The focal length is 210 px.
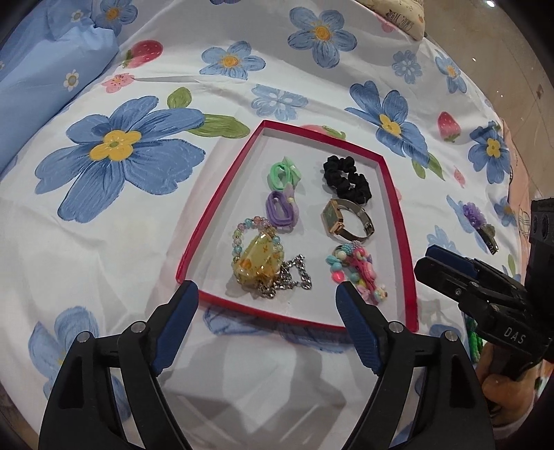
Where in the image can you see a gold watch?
(346,221)

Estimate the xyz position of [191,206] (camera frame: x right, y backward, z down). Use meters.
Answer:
(-0.078, -0.213, -0.022)

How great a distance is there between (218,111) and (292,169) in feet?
0.613

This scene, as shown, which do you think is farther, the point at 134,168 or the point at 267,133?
the point at 267,133

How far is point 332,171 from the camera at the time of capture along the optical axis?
273 mm

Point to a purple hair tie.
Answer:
[280,207]

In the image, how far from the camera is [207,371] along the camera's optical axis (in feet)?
0.340

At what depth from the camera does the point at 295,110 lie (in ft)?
1.226

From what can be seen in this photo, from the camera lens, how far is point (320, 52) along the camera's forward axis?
364mm

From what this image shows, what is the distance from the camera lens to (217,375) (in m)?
0.103

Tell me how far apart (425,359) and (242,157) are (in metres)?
0.261

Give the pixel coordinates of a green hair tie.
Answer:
(284, 172)

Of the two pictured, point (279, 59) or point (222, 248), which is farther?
point (279, 59)

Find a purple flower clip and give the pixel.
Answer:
(479, 221)

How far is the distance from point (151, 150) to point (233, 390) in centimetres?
28.2

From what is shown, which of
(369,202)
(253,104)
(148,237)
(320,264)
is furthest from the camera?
(253,104)

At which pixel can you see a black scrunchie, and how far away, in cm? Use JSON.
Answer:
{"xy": [346, 180], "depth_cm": 25.2}

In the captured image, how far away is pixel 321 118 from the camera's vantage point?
0.376 meters

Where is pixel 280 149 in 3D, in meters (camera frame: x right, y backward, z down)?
(0.021, -0.307, -0.119)

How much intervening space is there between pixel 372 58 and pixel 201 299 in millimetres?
636

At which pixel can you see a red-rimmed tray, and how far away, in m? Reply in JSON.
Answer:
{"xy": [221, 193], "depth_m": 0.214}

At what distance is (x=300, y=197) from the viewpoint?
0.836ft

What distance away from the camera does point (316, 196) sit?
262 mm
